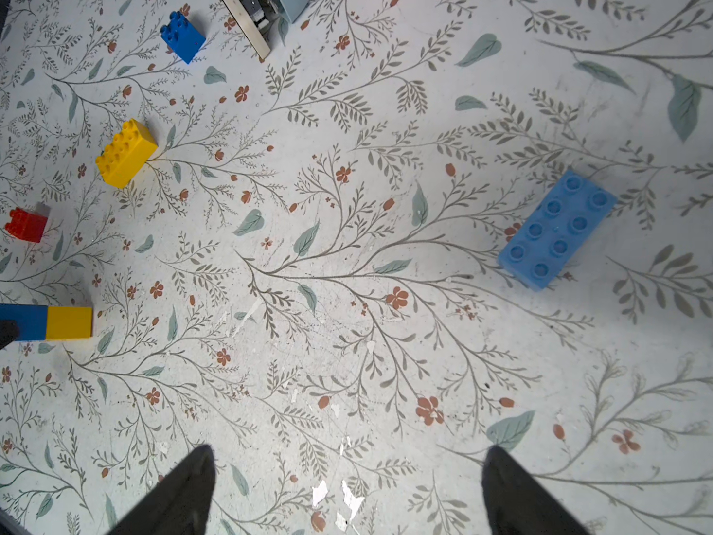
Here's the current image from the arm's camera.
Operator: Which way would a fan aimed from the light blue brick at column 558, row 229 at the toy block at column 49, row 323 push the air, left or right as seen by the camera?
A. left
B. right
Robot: A. left
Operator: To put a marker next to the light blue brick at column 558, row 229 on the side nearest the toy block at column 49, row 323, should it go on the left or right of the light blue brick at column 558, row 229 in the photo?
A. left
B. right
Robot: A. left
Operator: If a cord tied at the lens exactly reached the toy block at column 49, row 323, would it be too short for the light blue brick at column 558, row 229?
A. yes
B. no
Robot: B. no
